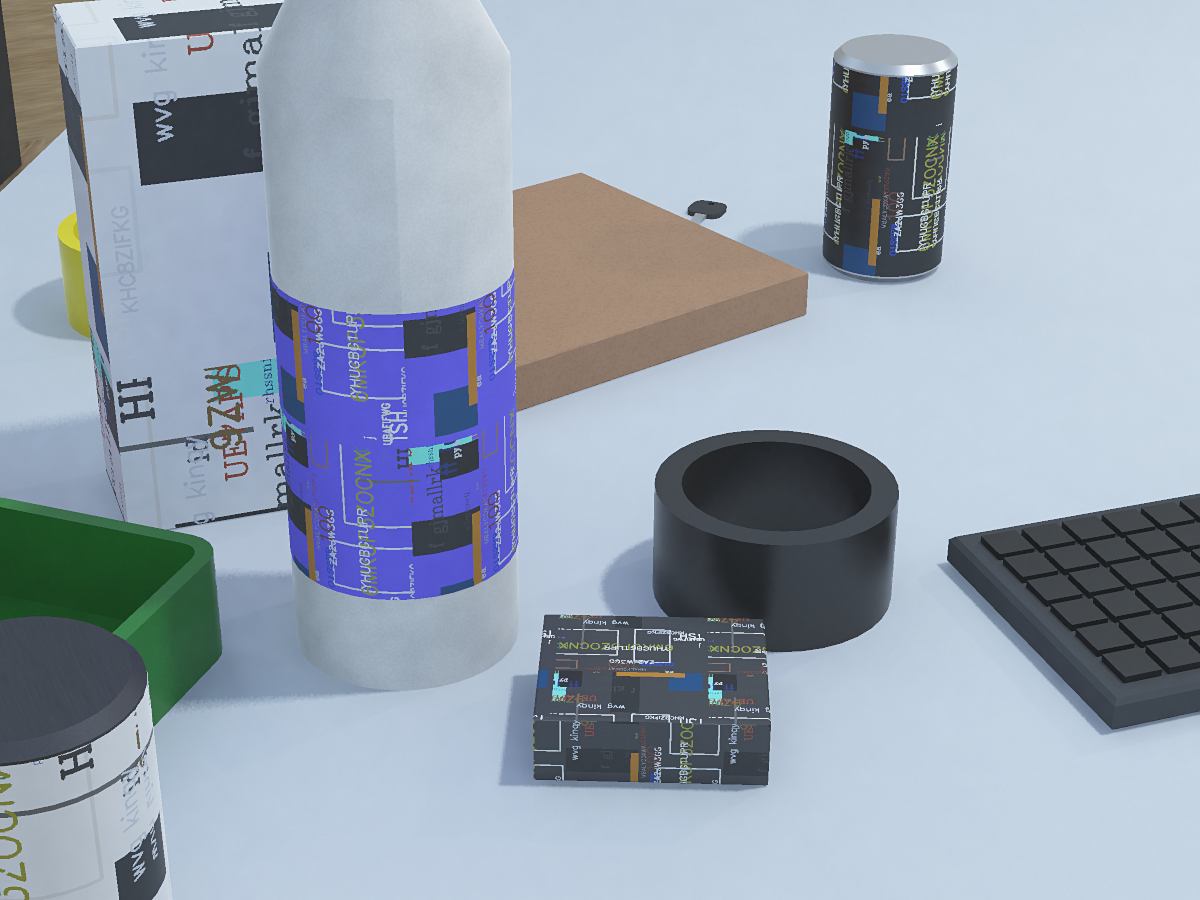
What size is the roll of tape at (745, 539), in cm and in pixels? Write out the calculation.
Actual size ~ 9.5 cm
Edge pixels: (653, 538), (894, 543)
Size in the image = sqrt((894 - 653)**2 + (543 - 538)**2) = 241 px
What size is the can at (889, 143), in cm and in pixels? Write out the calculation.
Actual size ~ 13.2 cm
Edge pixels: (880, 281), (897, 34)
Size in the image = sqrt((897 - 880)**2 + (281 - 34)**2) = 248 px
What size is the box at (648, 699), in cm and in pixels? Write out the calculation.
Actual size ~ 8.3 cm
Edge pixels: (535, 697), (769, 702)
Size in the image = sqrt((769 - 535)**2 + (702 - 697)**2) = 234 px
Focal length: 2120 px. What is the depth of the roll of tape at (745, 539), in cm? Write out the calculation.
Depth = focal length * actual size / size in the image = 2120 * 9.5 / 241 = 83.6 cm
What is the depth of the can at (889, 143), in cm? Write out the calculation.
Depth = focal length * actual size / size in the image = 2120 * 13.2 / 248 = 112.8 cm
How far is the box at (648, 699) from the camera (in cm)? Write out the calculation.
Depth = focal length * actual size / size in the image = 2120 * 8.3 / 234 = 75.2 cm
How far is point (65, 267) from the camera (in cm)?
108.2
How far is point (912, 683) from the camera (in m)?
0.807
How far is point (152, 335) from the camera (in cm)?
86.8
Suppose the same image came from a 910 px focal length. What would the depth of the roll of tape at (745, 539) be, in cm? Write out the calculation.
Depth = focal length * actual size / size in the image = 910 * 9.5 / 241 = 35.9 cm
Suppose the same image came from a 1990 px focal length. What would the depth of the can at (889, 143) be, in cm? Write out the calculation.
Depth = focal length * actual size / size in the image = 1990 * 13.2 / 248 = 105.9 cm
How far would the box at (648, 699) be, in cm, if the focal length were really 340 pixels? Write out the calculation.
Depth = focal length * actual size / size in the image = 340 * 8.3 / 234 = 12.1 cm
